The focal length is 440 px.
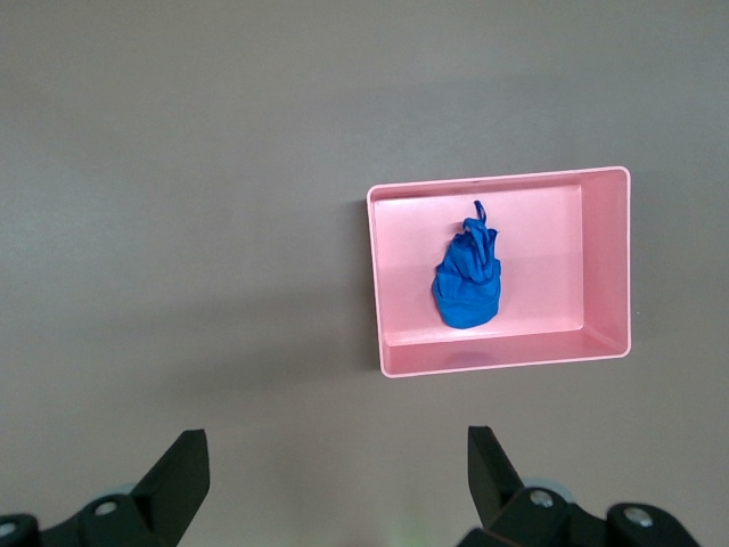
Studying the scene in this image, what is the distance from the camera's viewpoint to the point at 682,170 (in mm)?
623

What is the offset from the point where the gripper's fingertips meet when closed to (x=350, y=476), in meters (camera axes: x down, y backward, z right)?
(0.253, -0.517, -0.015)

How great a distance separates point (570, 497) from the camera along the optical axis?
69.1cm

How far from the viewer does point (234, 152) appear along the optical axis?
611 millimetres

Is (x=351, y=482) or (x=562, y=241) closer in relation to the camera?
(x=562, y=241)

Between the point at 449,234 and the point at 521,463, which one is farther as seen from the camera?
the point at 521,463

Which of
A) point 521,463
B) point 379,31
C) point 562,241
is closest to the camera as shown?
point 379,31

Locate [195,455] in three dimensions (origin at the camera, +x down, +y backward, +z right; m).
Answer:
(0.057, -0.139, -0.055)

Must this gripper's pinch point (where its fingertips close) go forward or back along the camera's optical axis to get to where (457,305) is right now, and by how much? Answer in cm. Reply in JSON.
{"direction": "forward", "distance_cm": 46.1}

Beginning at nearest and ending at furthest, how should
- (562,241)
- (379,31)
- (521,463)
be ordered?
(379,31), (562,241), (521,463)

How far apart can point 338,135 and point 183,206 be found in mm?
240

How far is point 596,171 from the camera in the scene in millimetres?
542

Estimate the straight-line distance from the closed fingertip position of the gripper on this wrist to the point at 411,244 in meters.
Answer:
0.486

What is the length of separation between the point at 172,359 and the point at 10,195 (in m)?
0.321

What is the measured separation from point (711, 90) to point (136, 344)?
2.941ft

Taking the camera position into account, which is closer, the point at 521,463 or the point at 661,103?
the point at 661,103

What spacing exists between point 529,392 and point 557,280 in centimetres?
17.4

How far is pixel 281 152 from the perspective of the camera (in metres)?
0.612

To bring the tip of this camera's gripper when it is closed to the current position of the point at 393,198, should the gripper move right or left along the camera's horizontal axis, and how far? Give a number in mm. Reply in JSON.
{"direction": "right", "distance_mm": 48}

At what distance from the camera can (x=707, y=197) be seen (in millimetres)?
629

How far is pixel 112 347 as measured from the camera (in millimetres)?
646

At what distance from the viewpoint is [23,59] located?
1.935 feet

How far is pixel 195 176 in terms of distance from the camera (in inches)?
24.19

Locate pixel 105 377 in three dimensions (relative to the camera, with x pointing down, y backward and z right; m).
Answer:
(0.153, -0.653, -0.391)

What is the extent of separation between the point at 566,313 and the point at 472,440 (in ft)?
1.876

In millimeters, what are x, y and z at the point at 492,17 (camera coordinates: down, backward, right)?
(-349, -591, 170)

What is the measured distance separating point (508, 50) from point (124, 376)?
722mm
